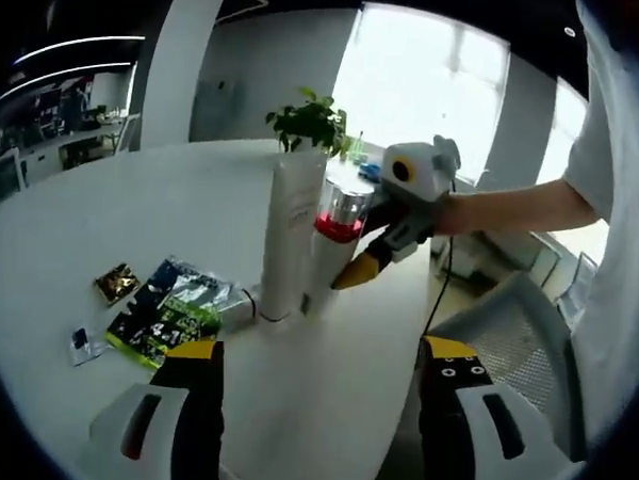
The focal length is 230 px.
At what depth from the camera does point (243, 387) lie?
0.551 ft

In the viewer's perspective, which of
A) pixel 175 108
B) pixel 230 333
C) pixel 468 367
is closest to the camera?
pixel 468 367

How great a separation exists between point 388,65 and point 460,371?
2688mm

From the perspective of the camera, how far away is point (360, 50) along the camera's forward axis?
1.84 metres

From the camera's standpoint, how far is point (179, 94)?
193.6 cm

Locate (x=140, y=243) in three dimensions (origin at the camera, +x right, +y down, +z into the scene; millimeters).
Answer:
(-293, 6, 283)

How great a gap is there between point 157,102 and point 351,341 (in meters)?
2.96

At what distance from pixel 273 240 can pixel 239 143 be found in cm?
124.8

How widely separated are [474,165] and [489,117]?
0.58m

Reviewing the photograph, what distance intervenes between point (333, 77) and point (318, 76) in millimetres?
185

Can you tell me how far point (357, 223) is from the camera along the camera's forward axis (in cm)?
19.9

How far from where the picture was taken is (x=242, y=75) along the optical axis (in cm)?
240.2

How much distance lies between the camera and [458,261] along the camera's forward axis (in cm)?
192.8

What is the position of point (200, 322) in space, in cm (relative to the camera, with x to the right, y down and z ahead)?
(-13.0, 9.0, 21.2)

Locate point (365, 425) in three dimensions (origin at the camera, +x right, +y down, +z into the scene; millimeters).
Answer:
(43, 175, 157)

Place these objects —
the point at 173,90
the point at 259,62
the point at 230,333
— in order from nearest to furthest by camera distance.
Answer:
the point at 230,333 → the point at 173,90 → the point at 259,62

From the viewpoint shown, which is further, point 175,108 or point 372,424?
point 175,108

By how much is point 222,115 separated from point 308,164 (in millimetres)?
3442

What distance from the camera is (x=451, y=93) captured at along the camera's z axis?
166.7 centimetres

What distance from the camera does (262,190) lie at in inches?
23.37

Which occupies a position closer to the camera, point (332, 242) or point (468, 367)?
point (468, 367)

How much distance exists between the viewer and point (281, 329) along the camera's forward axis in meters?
0.24

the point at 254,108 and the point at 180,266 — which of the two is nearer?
the point at 180,266
